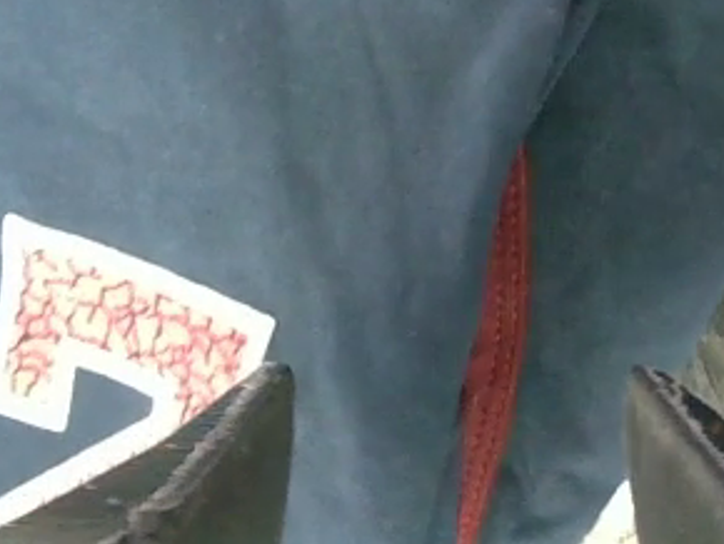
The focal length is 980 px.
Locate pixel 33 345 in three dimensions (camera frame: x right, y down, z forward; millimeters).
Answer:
(-61, 14, 192)

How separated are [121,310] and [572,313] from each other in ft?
0.266

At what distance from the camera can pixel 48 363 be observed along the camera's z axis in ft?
0.627

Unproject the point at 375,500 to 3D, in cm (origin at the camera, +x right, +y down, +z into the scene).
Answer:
(0.3, 3.8, 16.5)

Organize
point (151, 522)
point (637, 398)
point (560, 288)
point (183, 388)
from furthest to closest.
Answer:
point (183, 388) > point (560, 288) > point (637, 398) > point (151, 522)

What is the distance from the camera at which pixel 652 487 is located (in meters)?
0.127

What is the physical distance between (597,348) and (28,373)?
108 mm

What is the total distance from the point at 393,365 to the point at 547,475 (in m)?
0.039

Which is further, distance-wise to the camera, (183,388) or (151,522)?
(183,388)

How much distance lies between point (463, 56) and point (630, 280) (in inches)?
1.84

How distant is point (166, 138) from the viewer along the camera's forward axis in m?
0.167

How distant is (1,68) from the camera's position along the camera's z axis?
178mm

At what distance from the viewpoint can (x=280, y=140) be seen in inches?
6.20

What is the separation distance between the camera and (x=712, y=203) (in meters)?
0.149

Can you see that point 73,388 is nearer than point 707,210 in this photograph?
No

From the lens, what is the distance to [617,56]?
0.477 feet

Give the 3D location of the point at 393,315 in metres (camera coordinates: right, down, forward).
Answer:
(0.005, 0.007, 0.154)

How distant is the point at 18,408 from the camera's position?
0.196 metres

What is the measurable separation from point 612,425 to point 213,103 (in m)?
0.087

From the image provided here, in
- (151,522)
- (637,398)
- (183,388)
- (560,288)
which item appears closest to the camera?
(151,522)

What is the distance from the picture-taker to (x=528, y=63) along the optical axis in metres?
0.135

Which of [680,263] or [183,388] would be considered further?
[183,388]
